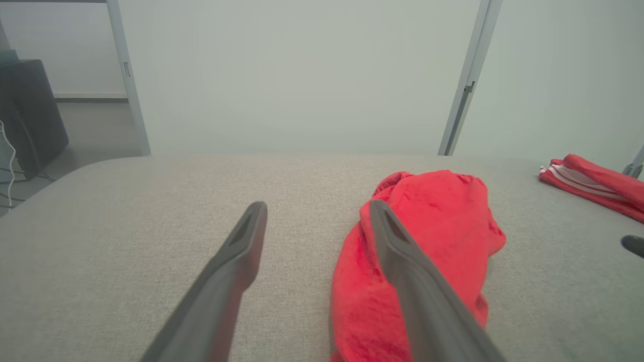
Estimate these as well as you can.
Prompt: I need to know which is nearer the camera, the garment at pixel (449, 225) or the spot at pixel (414, 298).
Response: the spot at pixel (414, 298)

Prompt: Estimate the distance from the camera to the spot at pixel (458, 31).
Response: 73.1cm

Prompt: How far into the scene is the spot at pixel (557, 346), counting from the camera?
Response: 20.5cm

Prompt: please estimate depth for the spot at pixel (370, 145)
Response: 85.3cm

Prompt: Which one is more distant from the lens: the spot at pixel (115, 234) or the spot at pixel (339, 21)?
Response: the spot at pixel (339, 21)

Prompt: is the camera less than 19cm away from the spot at pixel (553, 258)
Return a boolean.
Response: false

Prompt: If you measured straight from the spot at pixel (414, 298) to the garment at pixel (449, 225) with a ruler, what would you get?
Response: 16.6cm

